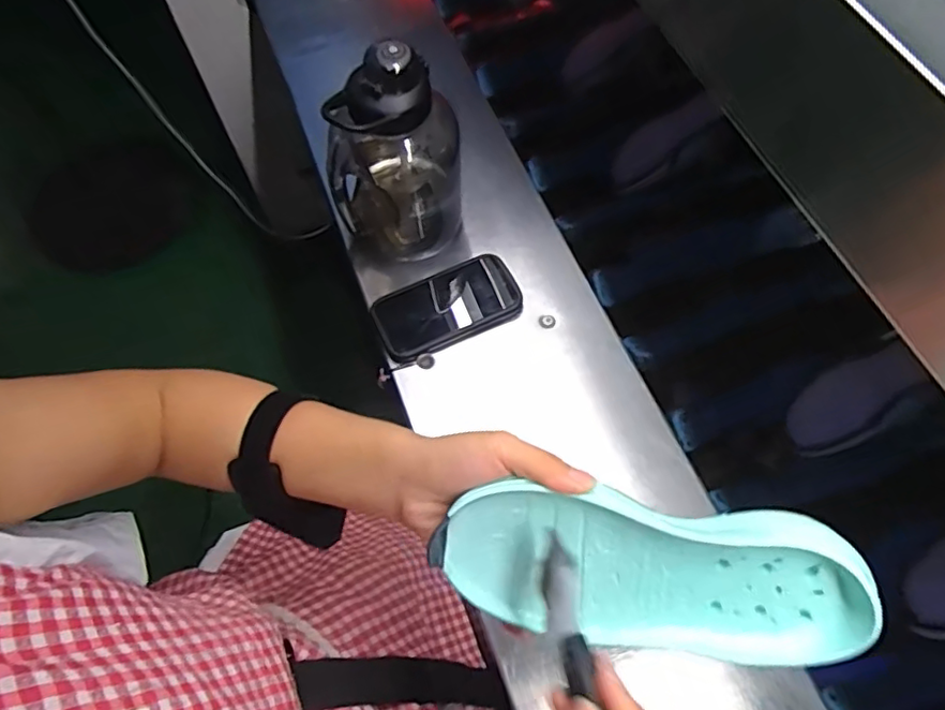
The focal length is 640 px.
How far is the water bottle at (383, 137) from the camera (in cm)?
64.2
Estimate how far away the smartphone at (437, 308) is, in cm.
68.8
